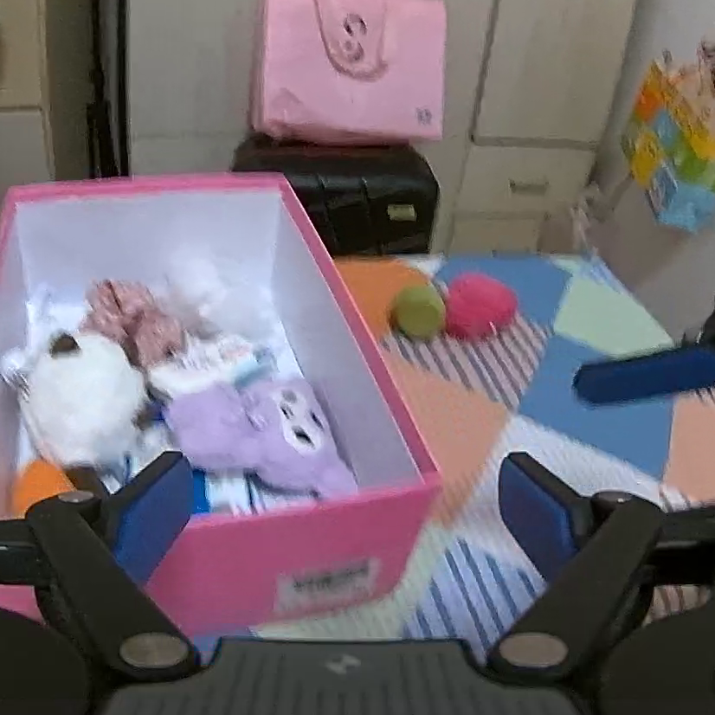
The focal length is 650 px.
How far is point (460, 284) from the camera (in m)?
0.52
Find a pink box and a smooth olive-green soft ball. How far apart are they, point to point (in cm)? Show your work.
Pink box: pixel (325, 557), depth ≈ 26.7 cm
Smooth olive-green soft ball: pixel (416, 312), depth ≈ 49.7 cm
Gap across the image ≈ 12.6 cm
Depth gap = 49.7 - 26.7 = 23.0 cm
Total distance = √(gap across the image² + depth gap²) = √(12.6² + 23.0²) = 26.2 cm
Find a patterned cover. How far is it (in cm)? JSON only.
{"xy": [484, 401], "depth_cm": 46.4}
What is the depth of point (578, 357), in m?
0.52
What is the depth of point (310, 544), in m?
0.26
